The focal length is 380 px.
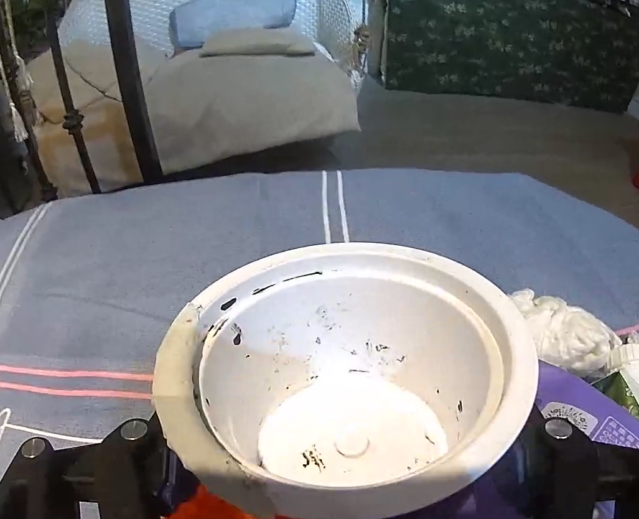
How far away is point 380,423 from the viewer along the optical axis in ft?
0.339

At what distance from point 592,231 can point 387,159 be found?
1097 millimetres

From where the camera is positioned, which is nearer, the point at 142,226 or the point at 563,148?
the point at 142,226

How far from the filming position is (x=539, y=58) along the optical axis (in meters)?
1.654

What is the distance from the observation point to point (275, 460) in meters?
0.095

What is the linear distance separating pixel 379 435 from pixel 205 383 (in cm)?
5.1

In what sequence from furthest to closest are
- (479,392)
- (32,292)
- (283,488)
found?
(32,292), (479,392), (283,488)

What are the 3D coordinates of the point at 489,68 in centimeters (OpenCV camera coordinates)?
(89.3, -102.6, 171.1)

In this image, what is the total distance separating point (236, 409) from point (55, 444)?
0.493 ft

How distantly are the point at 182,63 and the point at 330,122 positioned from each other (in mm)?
525

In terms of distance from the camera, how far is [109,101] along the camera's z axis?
3.308 feet

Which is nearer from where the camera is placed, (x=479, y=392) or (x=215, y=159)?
(x=479, y=392)

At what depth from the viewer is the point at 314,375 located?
11.5 cm

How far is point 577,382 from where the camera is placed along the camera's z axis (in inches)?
4.32

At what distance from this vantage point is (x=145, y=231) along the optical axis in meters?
0.287

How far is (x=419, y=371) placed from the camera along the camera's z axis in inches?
4.24

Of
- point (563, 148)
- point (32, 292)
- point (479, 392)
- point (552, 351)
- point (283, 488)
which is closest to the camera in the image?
point (283, 488)

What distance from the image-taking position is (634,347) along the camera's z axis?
145mm

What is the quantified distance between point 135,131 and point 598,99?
2543 mm

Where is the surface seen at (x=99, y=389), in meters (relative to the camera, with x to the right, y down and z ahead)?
(-0.126, 0.073, 0.183)

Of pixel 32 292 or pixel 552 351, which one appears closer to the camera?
pixel 552 351

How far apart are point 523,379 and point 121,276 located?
10.17 inches

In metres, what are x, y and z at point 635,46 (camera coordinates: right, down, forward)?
(1.994, -1.381, 1.521)
